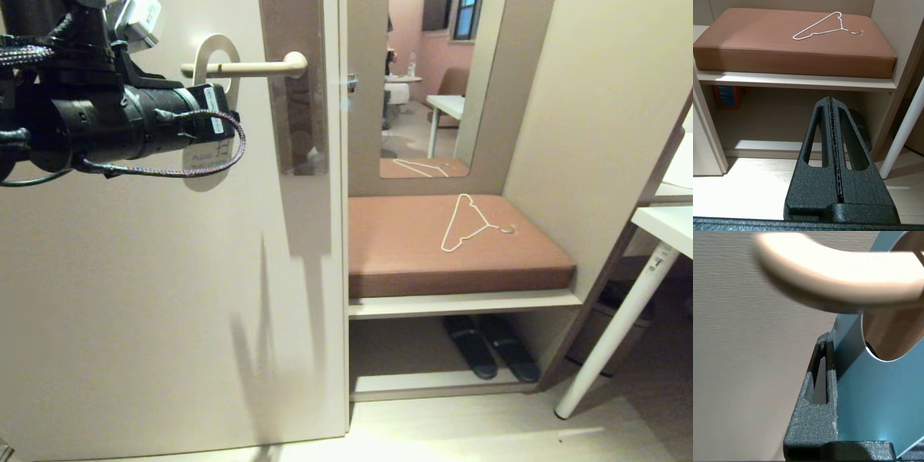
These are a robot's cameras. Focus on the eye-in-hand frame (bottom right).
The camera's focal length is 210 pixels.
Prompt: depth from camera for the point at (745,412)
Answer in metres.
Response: 0.273m

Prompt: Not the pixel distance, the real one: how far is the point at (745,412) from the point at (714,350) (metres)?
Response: 0.120m

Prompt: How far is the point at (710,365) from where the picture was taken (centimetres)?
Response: 19.2cm

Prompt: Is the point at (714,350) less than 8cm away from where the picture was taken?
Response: no

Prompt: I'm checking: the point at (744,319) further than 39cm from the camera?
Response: no

